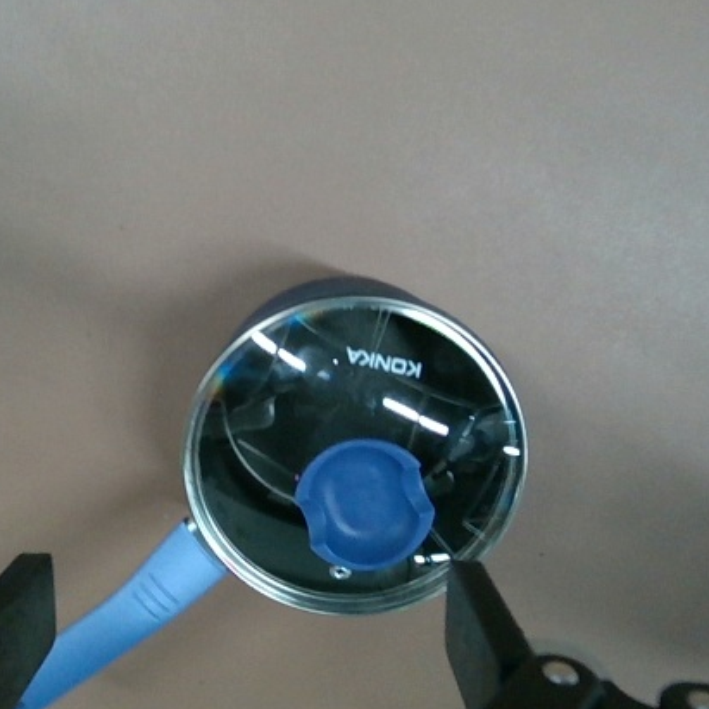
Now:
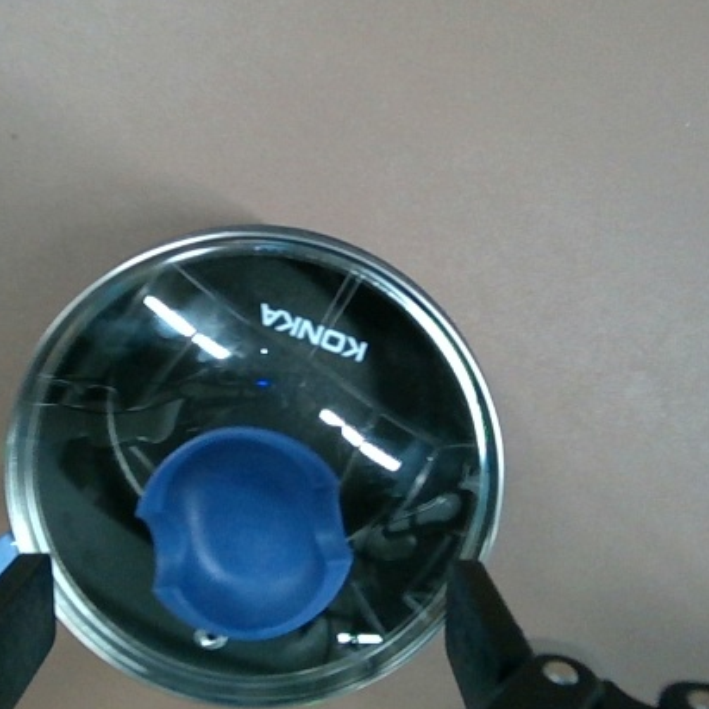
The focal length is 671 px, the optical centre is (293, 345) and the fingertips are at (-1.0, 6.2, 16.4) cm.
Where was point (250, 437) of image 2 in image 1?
[359, 445]
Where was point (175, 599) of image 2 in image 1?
[324, 551]
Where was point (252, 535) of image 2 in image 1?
[368, 504]
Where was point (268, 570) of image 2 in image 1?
[381, 524]
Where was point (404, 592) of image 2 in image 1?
[462, 520]
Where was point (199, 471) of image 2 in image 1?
[329, 471]
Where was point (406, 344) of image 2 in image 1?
[449, 359]
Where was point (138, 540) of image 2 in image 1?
[266, 516]
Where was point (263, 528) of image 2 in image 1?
[374, 499]
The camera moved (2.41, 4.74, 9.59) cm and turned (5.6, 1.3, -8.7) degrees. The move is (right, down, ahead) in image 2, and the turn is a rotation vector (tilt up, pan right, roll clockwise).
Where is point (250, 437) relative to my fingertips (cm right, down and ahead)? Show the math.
Same point in image 1: (359, 445)
Lens distortion: small
Without the rotation = (359, 445) rotated by (-5.6, -1.3, 8.7) degrees = (324, 521)
Parallax in y = 521 - 437 = 84 px
Pixels from centre = 521 - 345 = 176 px
Depth = (focal length · move down - pixels from centre · move ahead) / parallax = (671 · 4.74 - 176 · 9.59) / 84 = (3180.54 - 1687.84) / 84 = 1492.7 / 84 = 17.8 cm
Right of the camera = (x - centre x) · depth / focal length = (250 - 293) · 17.8 / 671 = -1.1 cm
Down from the camera = (y - centre y) · depth / focal length = (437 - 345) · 17.8 / 671 = 2.4 cm
From the fingertips = (right, down, depth) - fingertips = (-1.1, 2.4, 17.8) - (-1.0, 6.2, 16.4) = (-0.1, -3.8, 1.4) cm
Between the fingers? no
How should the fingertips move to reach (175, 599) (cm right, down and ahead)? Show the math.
Same point in image 1: (324, 551)
Lens distortion: small
Without the rotation = (324, 551) rotated by (-5.6, -1.3, 8.7) degrees = (272, 626)
Parallax in x = 272 - 175 = 97 px
Pixels from centre = 272 - 293 = -21 px
Depth = (focal length · move right - pixels from centre · move ahead) / parallax = (671 · 2.41 - (-21) · 9.59) / 97 = (1617.11 - (-201.39)) / 97 = 1818.5 / 97 = 18.7 cm
Right of the camera = (x - centre x) · depth / focal length = (175 - 293) · 18.7 / 671 = -3.3 cm
Down from the camera = (y - centre y) · depth / focal length = (599 - 345) · 18.7 / 671 = 7.1 cm
From the fingertips = (right, down, depth) - fingertips = (-3.3, 7.1, 18.7) - (-1.0, 6.2, 16.4) = (-2.3, 0.9, 2.3) cm
Between the fingers? no
